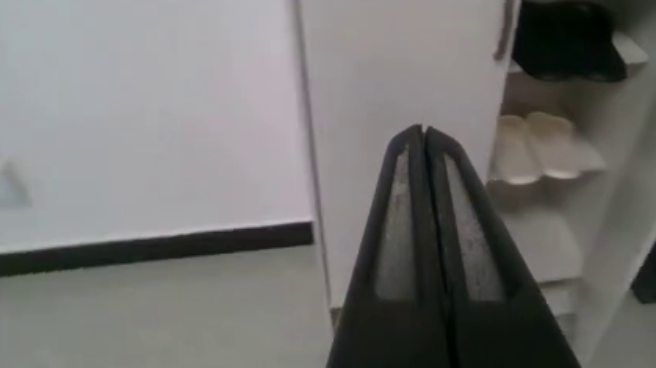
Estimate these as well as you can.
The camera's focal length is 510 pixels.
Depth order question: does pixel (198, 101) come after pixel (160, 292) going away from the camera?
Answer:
no
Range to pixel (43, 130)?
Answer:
96.9 cm
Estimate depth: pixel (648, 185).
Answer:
74.2 cm
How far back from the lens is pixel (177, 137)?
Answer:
99.9 cm
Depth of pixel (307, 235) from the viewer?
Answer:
119.2 cm
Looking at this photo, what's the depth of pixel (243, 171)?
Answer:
106.8 cm
